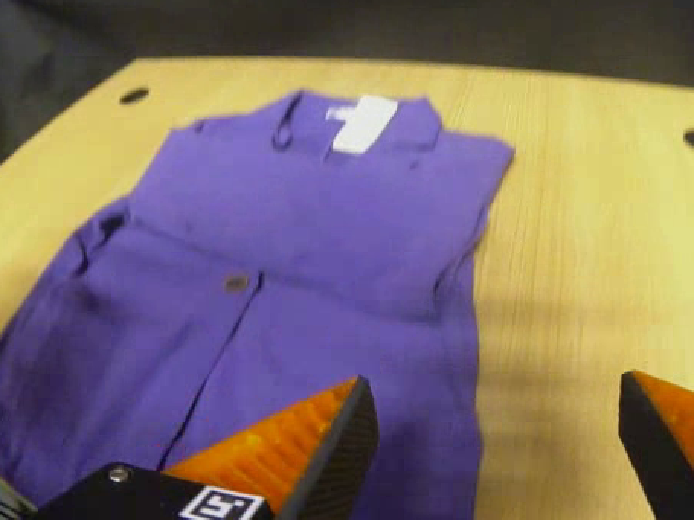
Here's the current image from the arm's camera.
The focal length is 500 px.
Operator: Check which of point x=136, y=134 and the garment seen at x=296, y=272 is farther from the camera.
Robot: Point x=136, y=134
Operator: In this picture, how far from the camera is the table seen at x=661, y=288?
Robot: 0.315 m
Operator: distance from camera to point x=424, y=110?
Robot: 0.537 m
Operator: Can you estimate how far the table seen at x=661, y=288 is from the garment seen at x=296, y=272?
Robot: 0.276 m
Operator: How much more distant than point x=154, y=424 is point x=334, y=115?
Robot: 0.271 m
